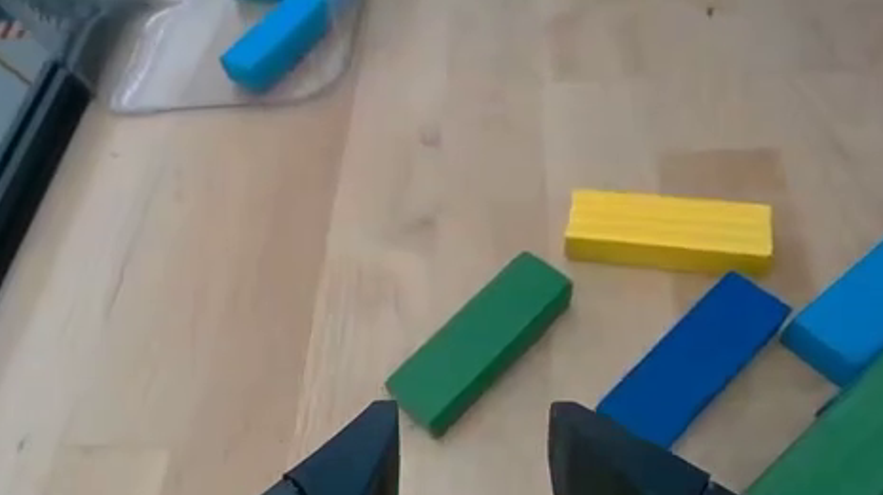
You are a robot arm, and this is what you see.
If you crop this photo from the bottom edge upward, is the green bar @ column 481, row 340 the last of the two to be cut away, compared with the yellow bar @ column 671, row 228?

No.

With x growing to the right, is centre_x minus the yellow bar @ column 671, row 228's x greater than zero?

No.

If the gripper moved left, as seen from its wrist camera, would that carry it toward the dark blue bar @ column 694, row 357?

No.

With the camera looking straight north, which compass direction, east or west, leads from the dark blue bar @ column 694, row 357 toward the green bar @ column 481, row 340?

West.

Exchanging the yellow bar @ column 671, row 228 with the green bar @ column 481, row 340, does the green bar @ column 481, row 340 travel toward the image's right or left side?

Right.

